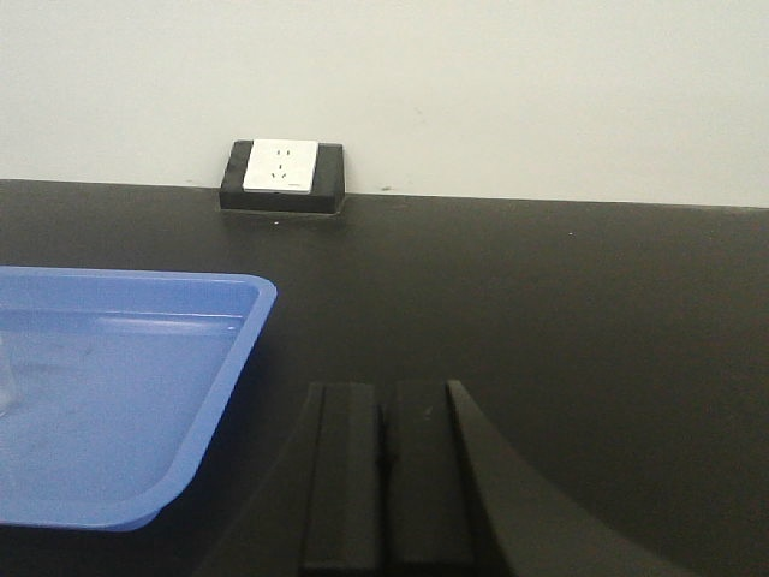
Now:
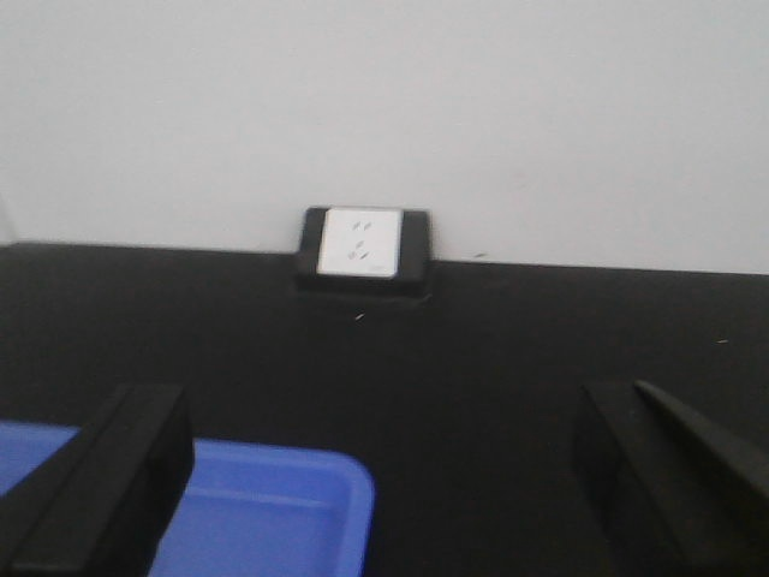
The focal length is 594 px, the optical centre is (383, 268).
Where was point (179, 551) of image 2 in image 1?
[102, 341]
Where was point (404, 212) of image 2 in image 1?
[320, 144]
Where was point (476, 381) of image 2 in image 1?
[373, 257]
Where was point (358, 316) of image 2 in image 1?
[275, 223]
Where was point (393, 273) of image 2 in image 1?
[308, 189]
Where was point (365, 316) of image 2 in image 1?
[281, 224]
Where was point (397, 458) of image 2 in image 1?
[300, 295]
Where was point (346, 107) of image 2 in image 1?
[270, 48]
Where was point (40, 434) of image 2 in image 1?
out of view
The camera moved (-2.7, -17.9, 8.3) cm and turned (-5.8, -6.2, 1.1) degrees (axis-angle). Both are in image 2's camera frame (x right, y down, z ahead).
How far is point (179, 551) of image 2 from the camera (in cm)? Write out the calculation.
In image 1: (102, 341)
Lens distortion: small
With the camera's turn undone = (102, 341) rotated by (5.8, 6.2, -1.1) degrees = (180, 283)
Shift in y = 283 − 551 = -268 px
Pixels from centre = 283 − 268 = 15 px
Depth = (focal length × move down − pixels from centre × move ahead) / shift = (594 × (-17.9) − 15 × 8.3) / (-268) = (-10632.6 − 124.5) / (-268) = -10757.1 / (-268) = 40.1 cm
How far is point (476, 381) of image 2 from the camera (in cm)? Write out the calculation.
In image 1: (373, 257)
Lens distortion: small
With the camera's turn undone = (373, 257) rotated by (5.8, 6.2, -1.1) degrees = (437, 196)
Shift in y = 196 − 381 = -185 px
Pixels from centre = 196 − 268 = -72 px
Depth = (focal length × move down − pixels from centre × move ahead) / shift = (594 × (-17.9) − (-72) × 8.3) / (-185) = (-10632.6 − (-597.6)) / (-185) = -10035 / (-185) = 54.2 cm
